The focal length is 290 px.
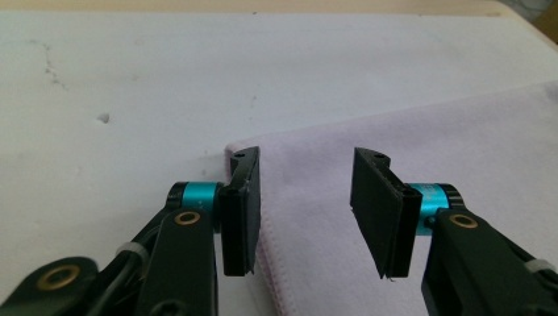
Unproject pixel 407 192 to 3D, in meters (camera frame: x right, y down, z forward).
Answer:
(0.033, 0.009, 0.074)

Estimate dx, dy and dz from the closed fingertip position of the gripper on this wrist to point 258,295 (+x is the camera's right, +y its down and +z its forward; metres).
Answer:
(-0.018, 0.050, 0.006)

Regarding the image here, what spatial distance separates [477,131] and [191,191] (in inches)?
9.16

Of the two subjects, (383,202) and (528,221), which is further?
(528,221)

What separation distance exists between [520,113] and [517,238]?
138 millimetres

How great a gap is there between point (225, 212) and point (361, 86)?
176 millimetres

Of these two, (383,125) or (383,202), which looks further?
(383,125)

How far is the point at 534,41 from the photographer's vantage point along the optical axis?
0.369 m

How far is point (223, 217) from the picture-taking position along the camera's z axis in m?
0.074

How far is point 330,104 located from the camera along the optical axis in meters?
0.197

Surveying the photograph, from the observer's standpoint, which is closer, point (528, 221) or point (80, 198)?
point (80, 198)

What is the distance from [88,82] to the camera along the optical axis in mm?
157

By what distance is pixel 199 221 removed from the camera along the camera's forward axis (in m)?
0.068

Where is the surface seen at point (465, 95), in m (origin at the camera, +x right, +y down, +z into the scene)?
(0.163, -0.055, 0.249)

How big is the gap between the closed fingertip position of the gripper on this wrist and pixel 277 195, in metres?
0.031

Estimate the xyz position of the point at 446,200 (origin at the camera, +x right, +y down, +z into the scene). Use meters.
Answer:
(0.045, 0.012, 0.077)

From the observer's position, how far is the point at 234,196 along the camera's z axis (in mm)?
72

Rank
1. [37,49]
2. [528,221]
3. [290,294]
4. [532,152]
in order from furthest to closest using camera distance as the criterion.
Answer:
1. [532,152]
2. [528,221]
3. [37,49]
4. [290,294]

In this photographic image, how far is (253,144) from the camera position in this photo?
0.520 feet

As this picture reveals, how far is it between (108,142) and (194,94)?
0.055 meters

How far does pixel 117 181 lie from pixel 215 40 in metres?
0.123

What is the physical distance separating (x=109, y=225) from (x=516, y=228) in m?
0.229

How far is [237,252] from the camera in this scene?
75 mm

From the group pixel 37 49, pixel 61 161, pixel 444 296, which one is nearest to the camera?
pixel 444 296

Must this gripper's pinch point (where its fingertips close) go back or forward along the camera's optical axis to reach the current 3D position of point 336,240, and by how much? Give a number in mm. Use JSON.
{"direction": "forward", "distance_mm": 22}

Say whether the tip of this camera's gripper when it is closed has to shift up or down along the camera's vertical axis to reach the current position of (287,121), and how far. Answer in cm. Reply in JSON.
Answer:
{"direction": "up", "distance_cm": 3.0}

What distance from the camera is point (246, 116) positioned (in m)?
0.172
